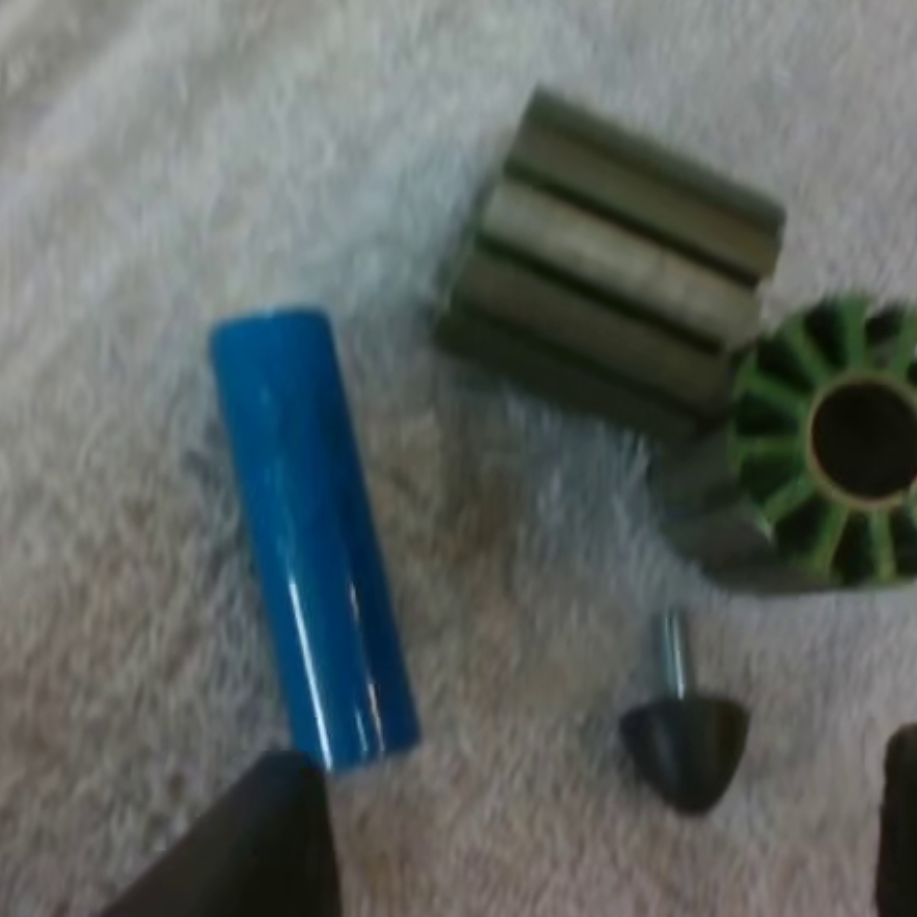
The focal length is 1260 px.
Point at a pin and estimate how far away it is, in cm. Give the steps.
Location: (685, 737)
Opposite edges: (652, 700), (748, 734)
Apparent span = √((748 − 652)² + (734 − 700)²) = 102 px
Real span ≈ 1.5 cm
Distance = focal length × real span ÷ apparent span = 1260 × 1.5 ÷ 102 = 18.5 cm
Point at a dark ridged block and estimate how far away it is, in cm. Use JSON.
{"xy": [612, 265], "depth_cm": 17.5}
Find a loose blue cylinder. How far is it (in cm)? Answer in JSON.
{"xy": [317, 539], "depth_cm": 17.8}
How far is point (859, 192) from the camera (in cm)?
22.1
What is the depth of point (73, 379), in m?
0.19
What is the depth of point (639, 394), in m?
0.18
